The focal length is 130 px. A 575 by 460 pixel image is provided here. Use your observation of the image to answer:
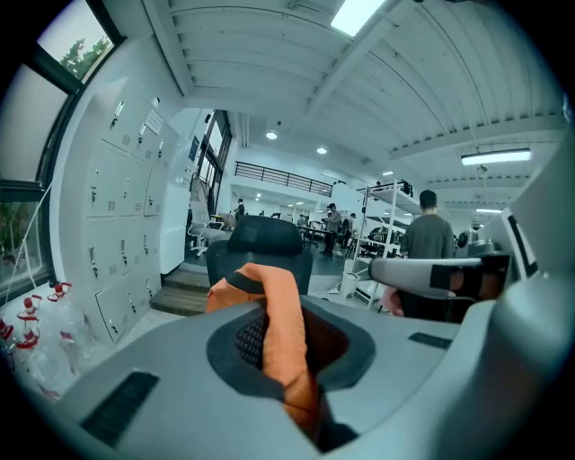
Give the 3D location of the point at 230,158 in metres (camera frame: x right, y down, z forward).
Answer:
(-2.436, -3.099, 5.206)

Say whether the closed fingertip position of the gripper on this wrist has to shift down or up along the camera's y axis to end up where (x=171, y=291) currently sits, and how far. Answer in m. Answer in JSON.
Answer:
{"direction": "down", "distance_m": 0.645}

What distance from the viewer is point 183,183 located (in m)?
2.107

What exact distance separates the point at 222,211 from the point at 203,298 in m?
4.542

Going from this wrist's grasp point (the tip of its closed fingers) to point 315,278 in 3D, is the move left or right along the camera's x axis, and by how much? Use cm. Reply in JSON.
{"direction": "right", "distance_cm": 47.0}

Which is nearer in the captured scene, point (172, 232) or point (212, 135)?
point (172, 232)

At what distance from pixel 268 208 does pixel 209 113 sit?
4.033 metres

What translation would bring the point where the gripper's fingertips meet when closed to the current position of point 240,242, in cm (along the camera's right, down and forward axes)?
(-20.9, -0.2, 45.5)

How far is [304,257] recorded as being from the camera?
0.704 meters

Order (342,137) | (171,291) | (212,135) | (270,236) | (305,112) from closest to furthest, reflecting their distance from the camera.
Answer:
(270,236) < (171,291) < (305,112) < (342,137) < (212,135)

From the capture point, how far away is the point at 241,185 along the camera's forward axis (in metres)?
5.197

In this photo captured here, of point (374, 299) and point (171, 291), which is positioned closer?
point (171, 291)

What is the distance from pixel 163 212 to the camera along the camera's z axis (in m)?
1.123

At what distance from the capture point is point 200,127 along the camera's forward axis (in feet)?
6.833

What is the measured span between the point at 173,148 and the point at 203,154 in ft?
8.820

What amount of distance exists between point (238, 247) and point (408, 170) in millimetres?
3659

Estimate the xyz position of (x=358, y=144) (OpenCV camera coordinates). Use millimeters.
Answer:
(1288, -1542, 2018)

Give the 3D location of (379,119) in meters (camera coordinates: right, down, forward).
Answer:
(1.417, -1.690, 1.483)

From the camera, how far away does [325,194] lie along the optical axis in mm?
5916

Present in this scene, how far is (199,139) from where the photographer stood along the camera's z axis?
2230mm

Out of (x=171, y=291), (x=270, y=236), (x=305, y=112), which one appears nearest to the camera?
(x=270, y=236)

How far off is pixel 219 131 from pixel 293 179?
3359mm

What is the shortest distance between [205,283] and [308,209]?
4904mm

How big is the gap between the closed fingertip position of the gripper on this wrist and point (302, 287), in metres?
0.601

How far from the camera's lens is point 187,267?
1.624m

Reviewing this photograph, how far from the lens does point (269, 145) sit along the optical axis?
5.427 m

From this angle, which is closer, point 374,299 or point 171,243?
point 171,243
